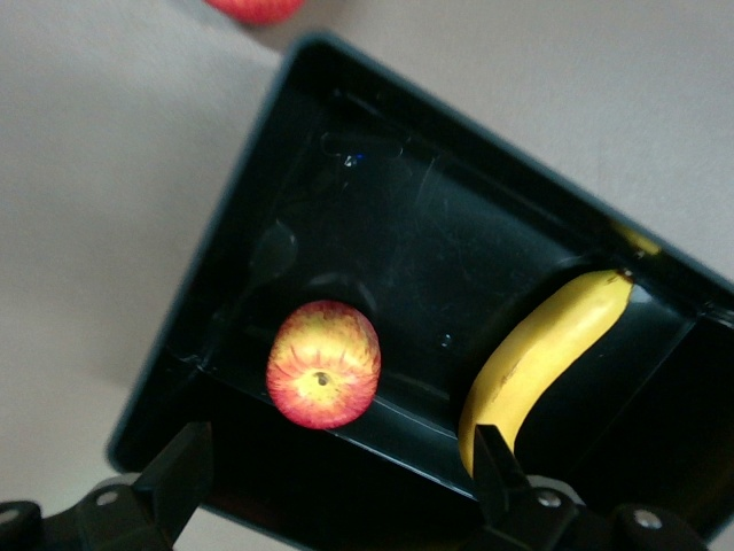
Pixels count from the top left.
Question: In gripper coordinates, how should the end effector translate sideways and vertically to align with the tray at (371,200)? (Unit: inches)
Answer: 0.4 right and 4.1 up

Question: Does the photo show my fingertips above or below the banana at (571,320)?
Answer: below

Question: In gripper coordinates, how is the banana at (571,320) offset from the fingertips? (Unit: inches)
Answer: 5.4 right, 1.0 up and 4.7 forward

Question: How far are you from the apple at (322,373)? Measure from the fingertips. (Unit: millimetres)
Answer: 93

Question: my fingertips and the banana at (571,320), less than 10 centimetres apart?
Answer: no

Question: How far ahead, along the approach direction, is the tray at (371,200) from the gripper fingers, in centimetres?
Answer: 13.9

